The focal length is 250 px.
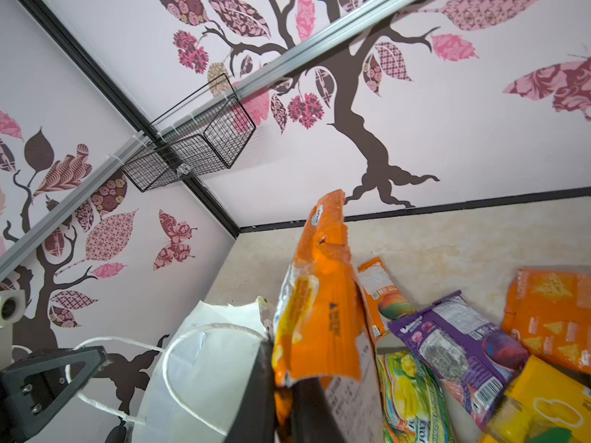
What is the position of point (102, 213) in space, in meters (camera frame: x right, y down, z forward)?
(-0.516, -0.020, 0.637)

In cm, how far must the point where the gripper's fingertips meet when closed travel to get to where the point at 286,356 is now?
2.5

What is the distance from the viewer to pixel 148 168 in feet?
2.371

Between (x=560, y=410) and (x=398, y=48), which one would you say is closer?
(x=560, y=410)

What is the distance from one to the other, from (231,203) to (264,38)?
0.540 m

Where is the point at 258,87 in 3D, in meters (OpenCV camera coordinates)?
(-0.080, -0.267, 0.514)

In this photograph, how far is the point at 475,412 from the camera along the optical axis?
0.339 metres

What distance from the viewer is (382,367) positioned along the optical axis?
0.420 m

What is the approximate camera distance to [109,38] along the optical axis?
1.851ft

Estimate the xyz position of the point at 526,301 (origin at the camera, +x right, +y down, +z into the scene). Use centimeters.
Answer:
(34.3, 11.0, 39.6)

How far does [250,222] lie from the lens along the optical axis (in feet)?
3.102

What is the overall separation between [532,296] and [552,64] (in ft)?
1.104

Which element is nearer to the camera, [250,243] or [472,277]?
[472,277]

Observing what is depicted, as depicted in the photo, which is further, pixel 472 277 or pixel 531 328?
pixel 472 277

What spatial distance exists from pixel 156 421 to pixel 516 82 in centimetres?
71.3

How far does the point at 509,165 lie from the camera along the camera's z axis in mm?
523

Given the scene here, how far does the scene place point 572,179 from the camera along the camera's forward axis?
0.502m

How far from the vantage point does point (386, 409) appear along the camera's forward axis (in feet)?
1.252

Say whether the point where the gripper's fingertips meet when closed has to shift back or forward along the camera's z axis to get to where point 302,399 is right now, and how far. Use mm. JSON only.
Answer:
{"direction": "back", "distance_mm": 30}

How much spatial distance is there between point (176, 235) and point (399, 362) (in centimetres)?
70.2

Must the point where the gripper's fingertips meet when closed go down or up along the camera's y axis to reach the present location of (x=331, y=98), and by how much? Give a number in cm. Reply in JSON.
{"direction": "up", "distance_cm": 29.8}

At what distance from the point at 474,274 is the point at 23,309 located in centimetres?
66.9

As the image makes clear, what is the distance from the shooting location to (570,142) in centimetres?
46.5

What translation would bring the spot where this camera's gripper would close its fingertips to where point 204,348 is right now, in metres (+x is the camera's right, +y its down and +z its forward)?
(-0.132, 0.131, 0.278)

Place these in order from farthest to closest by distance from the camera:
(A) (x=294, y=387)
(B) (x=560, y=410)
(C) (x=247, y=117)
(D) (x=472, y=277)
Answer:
(C) (x=247, y=117)
(D) (x=472, y=277)
(B) (x=560, y=410)
(A) (x=294, y=387)

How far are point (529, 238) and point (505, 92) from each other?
0.245 meters

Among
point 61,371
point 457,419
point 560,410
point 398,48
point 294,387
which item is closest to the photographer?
point 294,387
